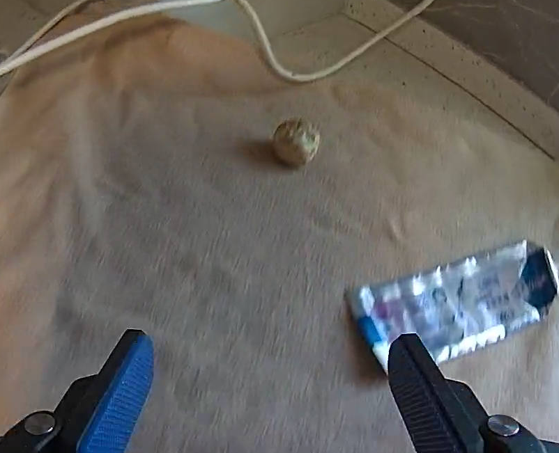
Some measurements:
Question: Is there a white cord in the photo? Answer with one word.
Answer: Yes

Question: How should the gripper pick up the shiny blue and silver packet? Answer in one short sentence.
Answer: Grip it gently across its narrow width so the wrapper and contents aren't crushed.

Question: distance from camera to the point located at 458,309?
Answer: approximately 24.8 centimeters

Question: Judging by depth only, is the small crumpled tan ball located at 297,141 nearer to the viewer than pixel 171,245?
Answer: no

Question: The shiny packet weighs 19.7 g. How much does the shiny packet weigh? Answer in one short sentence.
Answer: The shiny packet weighs 19.7 g.

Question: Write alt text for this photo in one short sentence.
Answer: A gripper above a brownish cloth with a small round object, a shiny blue and silver packet and a white cord.

